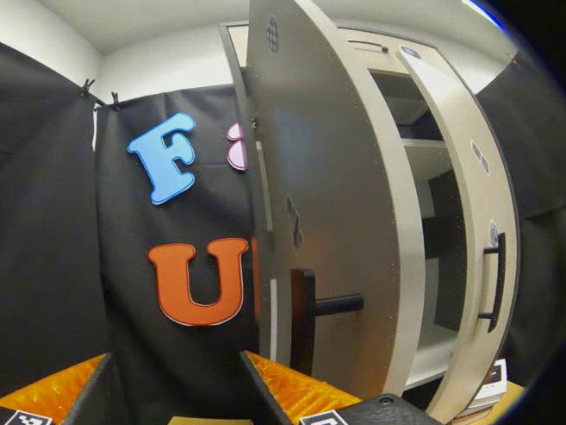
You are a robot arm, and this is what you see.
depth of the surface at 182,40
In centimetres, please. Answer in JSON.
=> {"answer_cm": 148.8}
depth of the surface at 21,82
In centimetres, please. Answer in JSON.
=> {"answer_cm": 44.7}
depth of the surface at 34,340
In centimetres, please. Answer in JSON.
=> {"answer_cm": 40.9}
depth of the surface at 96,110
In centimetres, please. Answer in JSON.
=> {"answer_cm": 88.0}
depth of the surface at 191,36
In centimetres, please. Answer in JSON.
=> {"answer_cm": 150.3}
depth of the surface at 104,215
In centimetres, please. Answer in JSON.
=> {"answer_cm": 80.9}
